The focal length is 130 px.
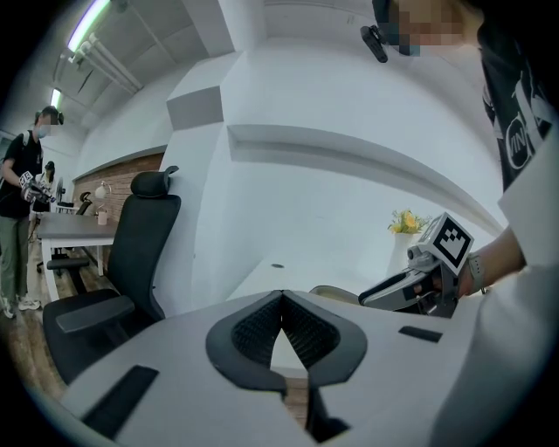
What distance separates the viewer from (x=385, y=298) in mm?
143

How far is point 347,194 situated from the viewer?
73.4 cm

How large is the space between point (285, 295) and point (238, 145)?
0.94 m

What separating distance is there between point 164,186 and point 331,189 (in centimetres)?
86.2

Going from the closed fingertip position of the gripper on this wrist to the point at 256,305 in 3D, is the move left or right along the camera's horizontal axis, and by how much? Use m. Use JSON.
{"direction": "left", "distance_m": 0.024}

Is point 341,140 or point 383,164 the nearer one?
point 341,140

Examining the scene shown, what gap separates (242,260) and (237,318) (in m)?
0.73

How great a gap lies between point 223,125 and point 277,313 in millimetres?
866

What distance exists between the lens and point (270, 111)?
2.008 ft

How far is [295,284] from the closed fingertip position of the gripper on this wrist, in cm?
37.4

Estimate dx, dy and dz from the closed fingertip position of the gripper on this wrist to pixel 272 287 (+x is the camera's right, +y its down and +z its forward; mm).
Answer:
(-33, 147, 276)

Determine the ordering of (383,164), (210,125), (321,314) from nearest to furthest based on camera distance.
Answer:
(321,314), (210,125), (383,164)

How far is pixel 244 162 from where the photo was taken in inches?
30.52

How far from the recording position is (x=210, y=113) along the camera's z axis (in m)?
0.57

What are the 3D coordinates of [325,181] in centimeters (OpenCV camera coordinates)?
(27.0, -25.3, 74.4)

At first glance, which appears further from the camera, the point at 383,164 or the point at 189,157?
the point at 383,164

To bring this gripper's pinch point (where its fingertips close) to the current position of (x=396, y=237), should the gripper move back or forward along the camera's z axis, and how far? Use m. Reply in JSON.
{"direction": "forward", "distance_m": 0.319}

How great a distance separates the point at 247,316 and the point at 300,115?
0.85 meters

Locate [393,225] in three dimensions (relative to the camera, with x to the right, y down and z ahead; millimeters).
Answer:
(466, 9, 445)

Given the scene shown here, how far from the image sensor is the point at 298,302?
0.275 ft

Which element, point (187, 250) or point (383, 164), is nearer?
point (187, 250)

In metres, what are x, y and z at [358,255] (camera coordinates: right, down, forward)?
(0.472, 0.193, 0.714)

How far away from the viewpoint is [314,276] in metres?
0.56

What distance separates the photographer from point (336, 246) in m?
0.72

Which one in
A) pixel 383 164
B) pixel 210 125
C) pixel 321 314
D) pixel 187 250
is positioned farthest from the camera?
pixel 383 164

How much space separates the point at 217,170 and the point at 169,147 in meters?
0.41

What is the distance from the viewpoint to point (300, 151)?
759 mm
